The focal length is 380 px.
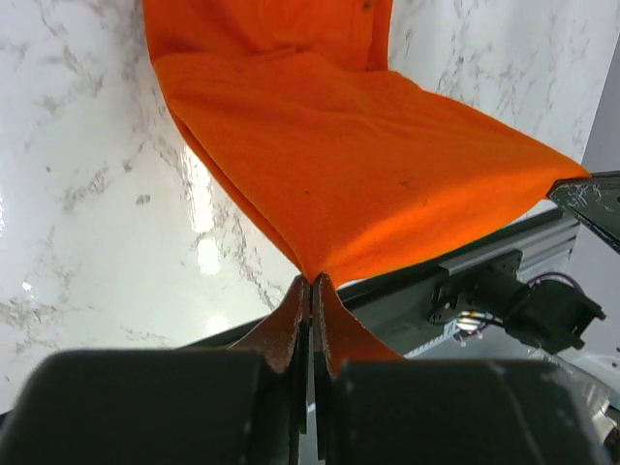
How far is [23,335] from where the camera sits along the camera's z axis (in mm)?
260

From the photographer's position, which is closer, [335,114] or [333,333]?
[333,333]

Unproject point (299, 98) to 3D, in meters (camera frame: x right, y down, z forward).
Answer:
(-0.010, -0.089, 0.247)

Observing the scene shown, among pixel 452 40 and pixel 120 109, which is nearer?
pixel 120 109

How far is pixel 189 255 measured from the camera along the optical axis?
307 mm

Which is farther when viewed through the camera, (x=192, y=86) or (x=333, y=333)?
(x=192, y=86)

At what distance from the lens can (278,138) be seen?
0.214 m

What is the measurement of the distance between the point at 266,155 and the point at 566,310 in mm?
437

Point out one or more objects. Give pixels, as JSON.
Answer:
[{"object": "cloth", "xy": [358, 165]}]

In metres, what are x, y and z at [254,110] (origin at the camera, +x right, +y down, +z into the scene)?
(-0.037, -0.075, 0.229)

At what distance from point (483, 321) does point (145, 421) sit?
1.963 feet

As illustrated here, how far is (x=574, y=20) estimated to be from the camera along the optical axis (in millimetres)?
481

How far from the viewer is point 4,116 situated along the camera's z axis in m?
0.214

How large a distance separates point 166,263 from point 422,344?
0.395 m

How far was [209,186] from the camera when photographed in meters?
0.296

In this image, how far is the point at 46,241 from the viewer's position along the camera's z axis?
0.812 feet

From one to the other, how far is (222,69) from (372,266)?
170 millimetres

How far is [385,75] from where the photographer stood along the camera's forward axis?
314 millimetres
